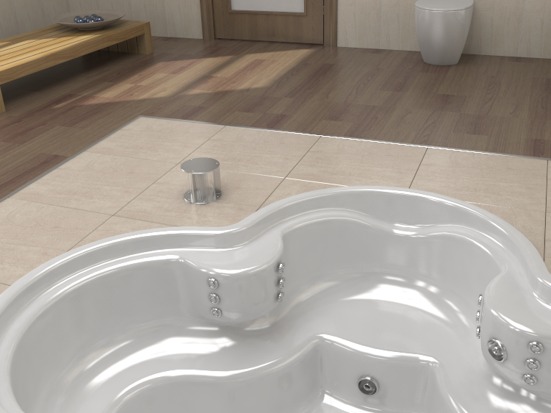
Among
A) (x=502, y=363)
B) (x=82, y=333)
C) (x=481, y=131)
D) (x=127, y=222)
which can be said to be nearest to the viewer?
(x=502, y=363)

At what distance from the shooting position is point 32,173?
2.80 m

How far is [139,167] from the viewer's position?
2827 millimetres

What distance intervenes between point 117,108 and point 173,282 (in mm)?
1581

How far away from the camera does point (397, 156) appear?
2.84 metres

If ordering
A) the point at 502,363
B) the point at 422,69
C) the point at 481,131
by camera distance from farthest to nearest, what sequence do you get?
the point at 422,69
the point at 481,131
the point at 502,363

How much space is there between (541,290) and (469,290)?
44 centimetres

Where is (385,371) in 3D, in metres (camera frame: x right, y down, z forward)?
(0.39, 0.58, 2.31)

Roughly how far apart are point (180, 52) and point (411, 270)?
275cm

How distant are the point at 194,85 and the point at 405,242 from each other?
1902mm

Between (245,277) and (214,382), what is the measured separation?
0.38m

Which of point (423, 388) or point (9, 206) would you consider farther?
point (9, 206)

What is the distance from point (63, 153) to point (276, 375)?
1.48 metres

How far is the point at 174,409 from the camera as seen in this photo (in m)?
2.27

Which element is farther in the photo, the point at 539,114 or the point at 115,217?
the point at 539,114

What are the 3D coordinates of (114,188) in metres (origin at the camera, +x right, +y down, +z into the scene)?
(-0.65, -0.07, 2.64)

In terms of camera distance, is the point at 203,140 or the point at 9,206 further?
the point at 203,140

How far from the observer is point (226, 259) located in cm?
222

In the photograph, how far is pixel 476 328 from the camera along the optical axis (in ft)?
7.62

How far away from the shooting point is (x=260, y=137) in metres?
3.09

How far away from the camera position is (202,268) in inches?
86.1

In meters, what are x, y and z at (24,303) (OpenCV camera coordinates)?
(-0.77, 0.30, 2.00)

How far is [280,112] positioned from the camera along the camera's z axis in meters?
3.41
